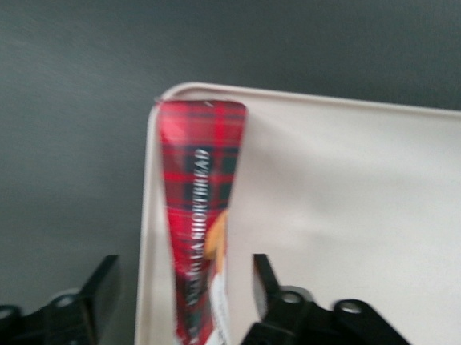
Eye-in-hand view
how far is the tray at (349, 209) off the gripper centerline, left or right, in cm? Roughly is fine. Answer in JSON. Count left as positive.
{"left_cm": -13}
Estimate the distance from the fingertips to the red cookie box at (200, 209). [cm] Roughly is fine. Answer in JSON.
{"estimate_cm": 4}
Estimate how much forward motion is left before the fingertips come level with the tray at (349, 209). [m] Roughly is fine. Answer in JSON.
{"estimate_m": 0.10}
